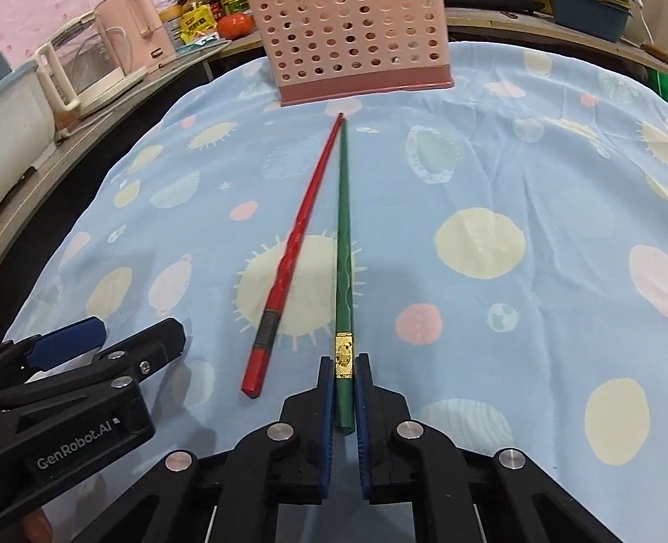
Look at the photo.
What's the camera depth reading for pixel 542,127?
19.1 centimetres
I'd like to know the distance between pixel 594,315 and pixel 542,127.
15.5 centimetres
Let me know the depth of pixel 594,315.
11.0 centimetres
Work out how much farther pixel 352,232 lies from the camera than pixel 268,384 does.
4.5 centimetres
